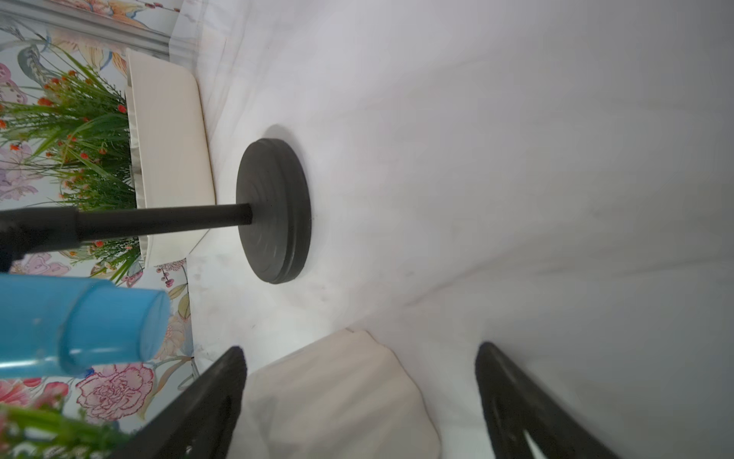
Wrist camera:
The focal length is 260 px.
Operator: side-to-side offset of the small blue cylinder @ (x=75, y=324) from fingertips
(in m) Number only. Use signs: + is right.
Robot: -0.10
